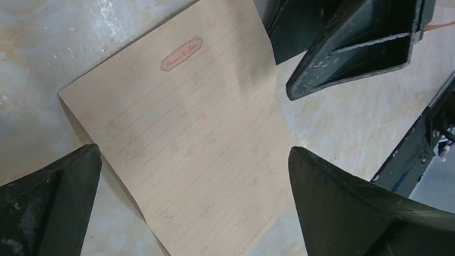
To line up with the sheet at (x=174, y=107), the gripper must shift left.
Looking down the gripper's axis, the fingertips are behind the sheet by 0.05 m.
